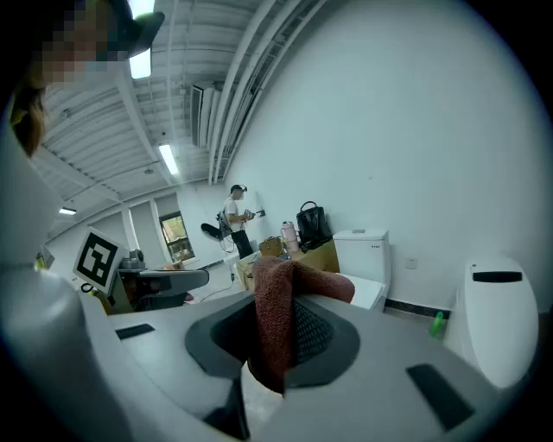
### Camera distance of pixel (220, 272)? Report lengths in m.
3.128 m.

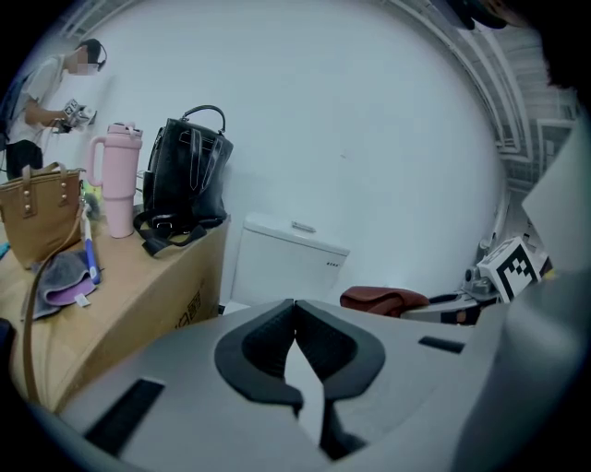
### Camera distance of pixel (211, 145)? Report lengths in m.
0.331 m.

